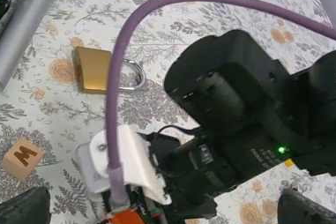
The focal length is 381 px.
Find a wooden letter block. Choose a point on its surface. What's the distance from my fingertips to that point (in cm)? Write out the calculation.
Where the fingertips would meet: at (161, 194), depth ≈ 14.9 cm
Wooden letter block: at (22, 157), depth ≈ 38.7 cm
Ahead = object depth - fingertip depth = 38.7 - 14.9 = 23.8 cm
Right of the fingertips ≈ -14.5 cm
Down from the fingertips ≈ -0.8 cm
Distance = sqrt(ahead^2 + right^2 + down^2) = sqrt(23.8^2 + (-14.5)^2 + (-0.8)^2) = 27.9 cm
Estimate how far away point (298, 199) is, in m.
0.126
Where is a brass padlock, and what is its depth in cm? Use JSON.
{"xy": [94, 69], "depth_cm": 49.8}
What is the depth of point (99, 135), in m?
0.280
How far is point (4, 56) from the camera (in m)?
0.427
